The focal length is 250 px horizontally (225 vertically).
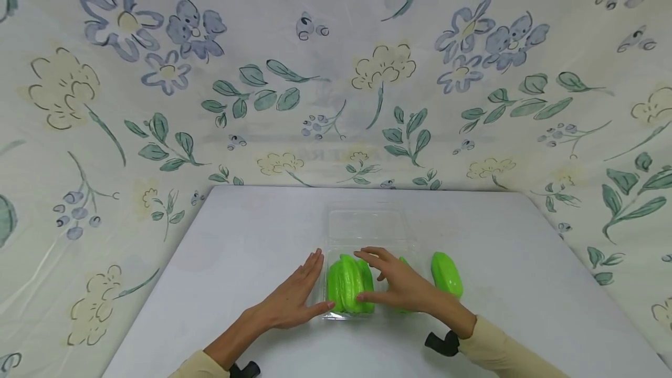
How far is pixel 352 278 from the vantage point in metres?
0.468

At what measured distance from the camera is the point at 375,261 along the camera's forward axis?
0.448m

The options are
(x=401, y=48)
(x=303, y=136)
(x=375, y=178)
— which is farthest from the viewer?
(x=375, y=178)

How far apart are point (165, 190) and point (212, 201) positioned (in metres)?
0.160

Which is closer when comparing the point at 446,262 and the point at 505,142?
the point at 446,262

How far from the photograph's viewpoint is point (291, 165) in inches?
28.39

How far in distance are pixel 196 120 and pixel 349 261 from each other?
503 millimetres

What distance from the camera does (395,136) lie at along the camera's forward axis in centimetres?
64.2

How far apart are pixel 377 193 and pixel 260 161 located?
364 mm

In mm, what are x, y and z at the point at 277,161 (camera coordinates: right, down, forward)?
(-186, -87, 708)

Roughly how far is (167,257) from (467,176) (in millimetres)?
835

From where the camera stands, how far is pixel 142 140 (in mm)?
505

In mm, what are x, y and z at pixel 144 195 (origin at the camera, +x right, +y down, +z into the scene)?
(-414, 13, 521)

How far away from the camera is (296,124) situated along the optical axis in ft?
2.026

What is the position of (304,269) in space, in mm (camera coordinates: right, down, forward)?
(-77, 180, 502)

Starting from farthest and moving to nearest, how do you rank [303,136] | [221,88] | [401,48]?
[303,136]
[221,88]
[401,48]

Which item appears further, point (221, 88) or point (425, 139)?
point (425, 139)

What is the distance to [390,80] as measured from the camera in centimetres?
53.5

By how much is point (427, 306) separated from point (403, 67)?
49.6 cm

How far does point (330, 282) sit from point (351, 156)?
1.195 ft

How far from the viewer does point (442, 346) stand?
400mm

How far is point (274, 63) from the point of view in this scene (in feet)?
1.662

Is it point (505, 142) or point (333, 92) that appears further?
point (505, 142)
